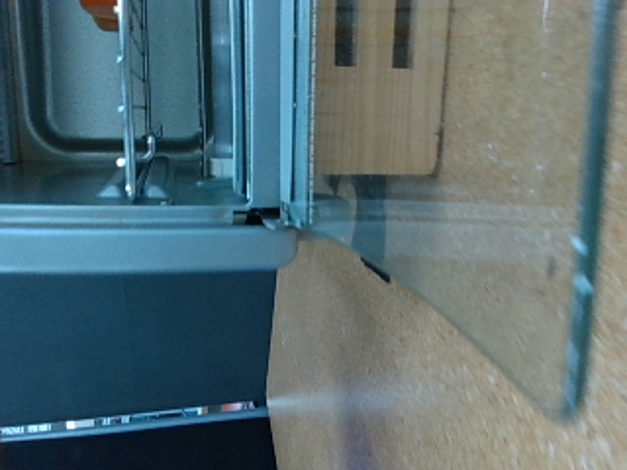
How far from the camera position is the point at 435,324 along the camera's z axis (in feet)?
0.904

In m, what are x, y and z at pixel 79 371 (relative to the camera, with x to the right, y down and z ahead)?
(-0.313, 0.176, 0.773)

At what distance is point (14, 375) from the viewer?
75.8 centimetres

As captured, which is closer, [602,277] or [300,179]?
[602,277]

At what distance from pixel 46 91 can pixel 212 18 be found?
0.158 metres

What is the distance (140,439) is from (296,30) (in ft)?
2.428

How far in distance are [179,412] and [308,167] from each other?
2.301 ft

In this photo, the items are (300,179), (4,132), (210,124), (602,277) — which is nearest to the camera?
(602,277)

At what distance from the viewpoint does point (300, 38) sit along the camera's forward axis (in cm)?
22.3

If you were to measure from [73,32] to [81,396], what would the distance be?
0.528 meters

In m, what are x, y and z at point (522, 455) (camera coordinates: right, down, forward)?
(0.068, 0.076, 0.208)

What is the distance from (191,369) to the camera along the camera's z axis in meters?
0.808

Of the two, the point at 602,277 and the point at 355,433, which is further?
the point at 355,433

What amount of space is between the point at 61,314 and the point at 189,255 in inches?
22.07

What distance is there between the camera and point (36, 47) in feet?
1.377

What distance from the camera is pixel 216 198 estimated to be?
0.260m

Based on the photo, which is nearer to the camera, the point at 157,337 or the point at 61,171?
the point at 61,171

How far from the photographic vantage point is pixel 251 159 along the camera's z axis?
0.807ft

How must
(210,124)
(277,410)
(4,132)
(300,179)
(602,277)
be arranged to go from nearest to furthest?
(602,277), (300,179), (210,124), (4,132), (277,410)

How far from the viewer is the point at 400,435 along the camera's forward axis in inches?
12.91

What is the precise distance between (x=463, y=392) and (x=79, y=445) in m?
0.715

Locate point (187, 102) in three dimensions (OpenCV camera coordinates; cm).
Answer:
(-10.3, -9.9, 45.1)

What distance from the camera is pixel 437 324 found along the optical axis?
274 mm
